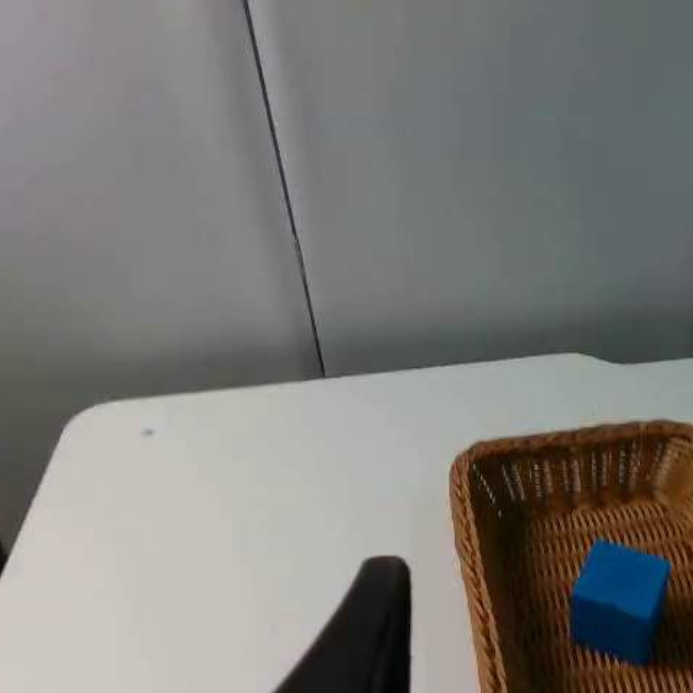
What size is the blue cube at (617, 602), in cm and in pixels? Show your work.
Physical span ≈ 6.8 cm
Edges: (603, 652), (632, 550)
Span in the image = √((632 − 603)² + (652 − 550)²) = 106 px
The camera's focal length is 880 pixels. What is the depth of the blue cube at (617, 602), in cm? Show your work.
Depth = focal length × physical span / span in the image = 880 × 6.8 / 106 = 56.5 cm
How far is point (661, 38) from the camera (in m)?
0.727
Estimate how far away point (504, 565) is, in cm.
64.3
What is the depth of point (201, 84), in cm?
73.2
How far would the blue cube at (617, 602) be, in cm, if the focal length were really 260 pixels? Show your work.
Depth = focal length × physical span / span in the image = 260 × 6.8 / 106 = 16.7 cm
